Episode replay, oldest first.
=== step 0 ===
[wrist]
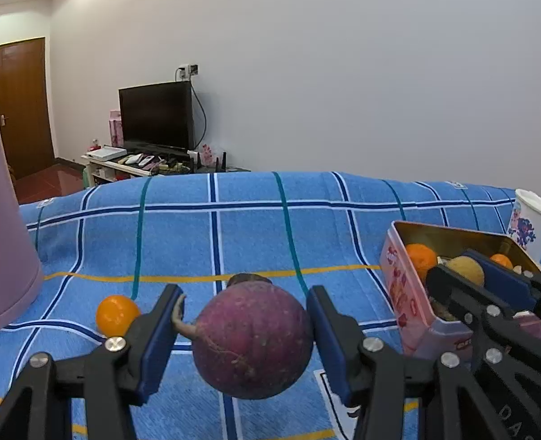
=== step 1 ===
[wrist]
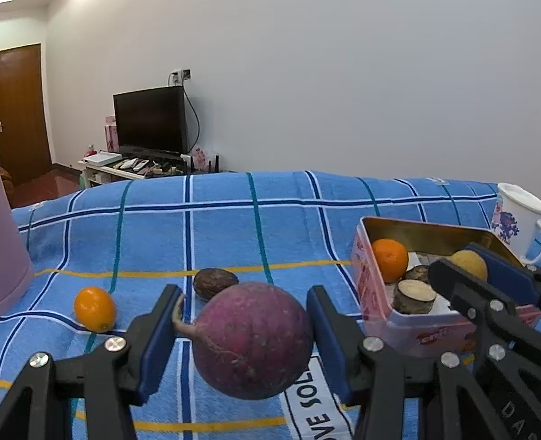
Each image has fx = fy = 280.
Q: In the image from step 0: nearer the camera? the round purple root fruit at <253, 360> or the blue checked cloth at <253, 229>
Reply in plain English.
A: The closer one is the round purple root fruit.
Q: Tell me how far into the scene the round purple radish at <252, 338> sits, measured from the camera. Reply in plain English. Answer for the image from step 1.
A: 0.088 m from the camera.
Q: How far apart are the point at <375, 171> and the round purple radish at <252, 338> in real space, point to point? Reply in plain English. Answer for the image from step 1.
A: Looks like 1.317 m.
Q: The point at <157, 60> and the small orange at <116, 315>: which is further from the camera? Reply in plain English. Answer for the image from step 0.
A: That's the point at <157, 60>.
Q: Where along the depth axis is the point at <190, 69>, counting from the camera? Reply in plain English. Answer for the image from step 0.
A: Close to 1.518 m.
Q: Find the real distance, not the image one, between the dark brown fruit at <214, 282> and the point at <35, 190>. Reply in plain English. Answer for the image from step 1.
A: Approximately 3.761 m.
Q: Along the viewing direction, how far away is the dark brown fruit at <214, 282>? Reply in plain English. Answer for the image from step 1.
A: That's 0.221 m.
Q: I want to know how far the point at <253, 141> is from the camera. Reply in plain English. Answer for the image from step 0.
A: Estimated at 1.543 m.
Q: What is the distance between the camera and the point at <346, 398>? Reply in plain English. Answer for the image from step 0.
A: Looks like 0.066 m.
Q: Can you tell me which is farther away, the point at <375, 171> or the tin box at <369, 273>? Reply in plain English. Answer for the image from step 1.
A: the point at <375, 171>
